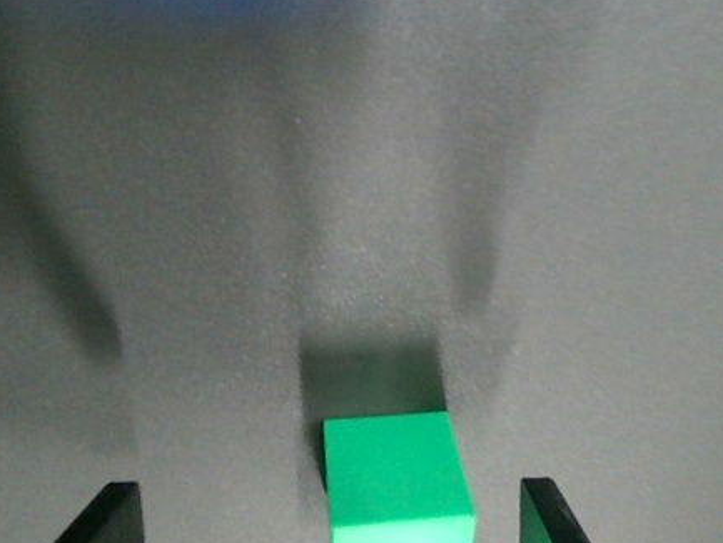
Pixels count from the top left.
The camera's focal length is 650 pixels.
Guess how far pixel (516, 152) is from the lens.
=> 14.0 cm
What's the distance from my viewpoint to pixel (112, 324)?
=> 15.5 cm
From this vantage point, how far off is the green cube located at (399, 507)?
=> 15.7 cm
Which sits further from the lens, pixel (434, 164) or pixel (406, 420)?
=> pixel (406, 420)
Hey, which is nearer the camera, pixel (241, 465) or pixel (99, 169)?
=> pixel (99, 169)
Depth estimate for pixel (518, 313), please.
=> 16.5 cm
how far is pixel (241, 465) from the green cube located at (399, 507) in real life
=> 5.3 cm
